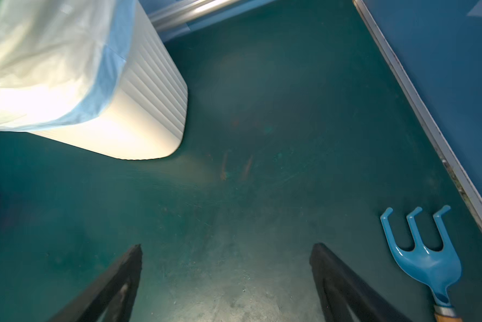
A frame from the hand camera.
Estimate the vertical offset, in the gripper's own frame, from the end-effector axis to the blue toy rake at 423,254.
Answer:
It's 13.7 centimetres down in the gripper's frame.
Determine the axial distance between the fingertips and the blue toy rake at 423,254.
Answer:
Estimated 9.4 centimetres.
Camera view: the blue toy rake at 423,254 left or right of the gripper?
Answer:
Looks like right.
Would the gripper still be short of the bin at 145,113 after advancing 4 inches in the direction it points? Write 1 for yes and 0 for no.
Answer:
1
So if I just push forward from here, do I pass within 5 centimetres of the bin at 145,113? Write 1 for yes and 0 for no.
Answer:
0
